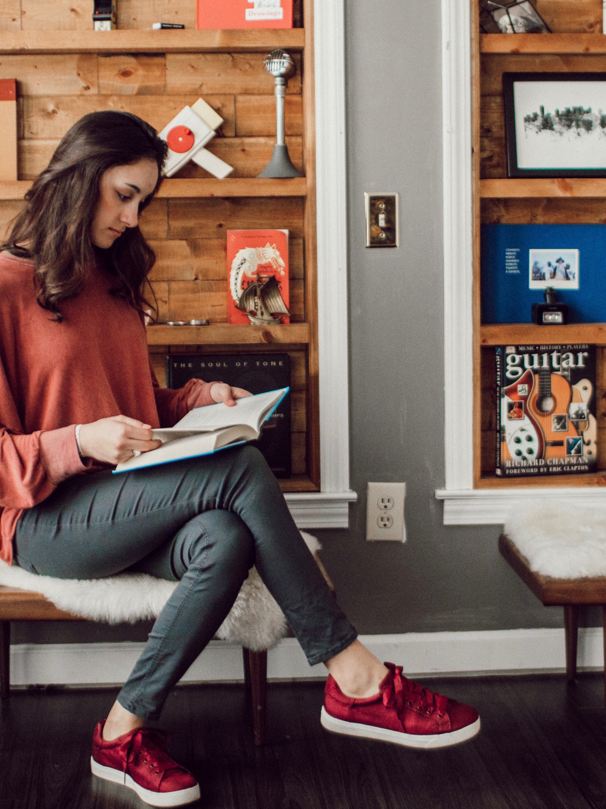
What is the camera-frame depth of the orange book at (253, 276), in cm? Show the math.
Edge pixels: (257, 230), (260, 324)
Physical size parallel to the image plane ≈ 22.6 cm
Size in the image = √((260 − 257)² + (324 − 230)²) = 94 px
Focal length ≈ 1100 px
Distance from the camera = focal length × physical size / size in the image = 1100 × 22.6 / 94 = 264.5 cm
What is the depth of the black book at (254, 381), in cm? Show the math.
Edge pixels: (166, 384), (291, 384)
Physical size parallel to the image plane ≈ 30.1 cm
Size in the image = 291 − 166 = 125 px
Distance from the camera = focal length × physical size / size in the image = 1100 × 30.1 / 125 = 264.9 cm
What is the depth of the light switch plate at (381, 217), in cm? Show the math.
Edge pixels: (381, 193), (382, 247)
Physical size parallel to the image plane ≈ 12.7 cm
Size in the image = √((382 − 381)² + (247 − 193)²) = 54 px
Distance from the camera = focal length × physical size / size in the image = 1100 × 12.7 / 54 = 258.7 cm
